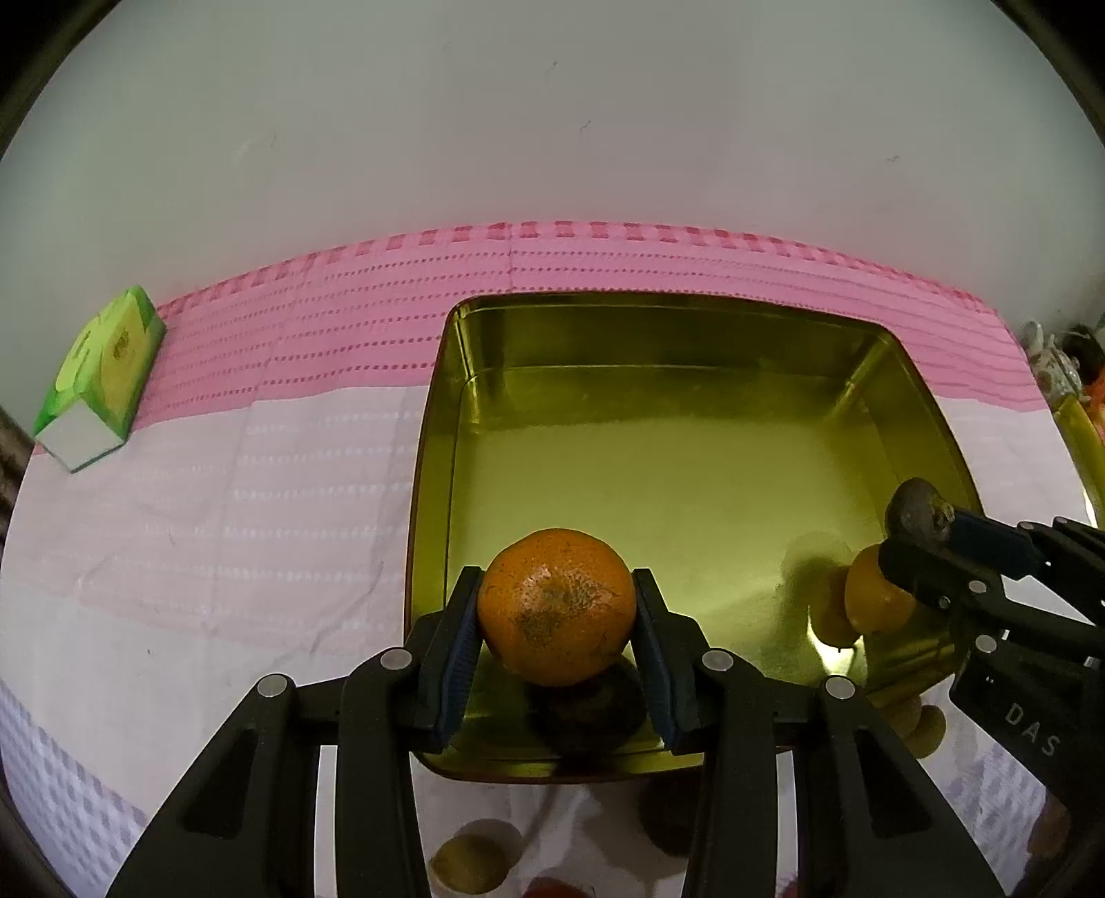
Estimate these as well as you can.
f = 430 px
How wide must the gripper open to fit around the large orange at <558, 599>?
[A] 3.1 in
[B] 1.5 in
[B]

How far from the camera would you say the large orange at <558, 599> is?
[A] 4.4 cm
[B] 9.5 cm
[B]

